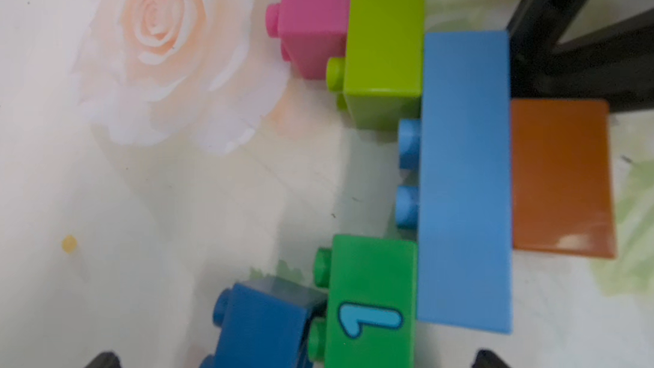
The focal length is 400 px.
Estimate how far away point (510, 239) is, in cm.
8.8
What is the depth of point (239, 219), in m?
0.137
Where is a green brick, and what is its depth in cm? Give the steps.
Position in the image: (366, 270)
Edges: (321, 318), (414, 322)
Size in pixels = sqrt((414 - 321)^2 + (322 - 318)^2) = 93 px
True size: about 2.1 cm
Distance from the camera = focal length * true size / size in pixels = 400 * 2.1 / 93 = 9.0 cm
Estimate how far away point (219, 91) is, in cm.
14.9
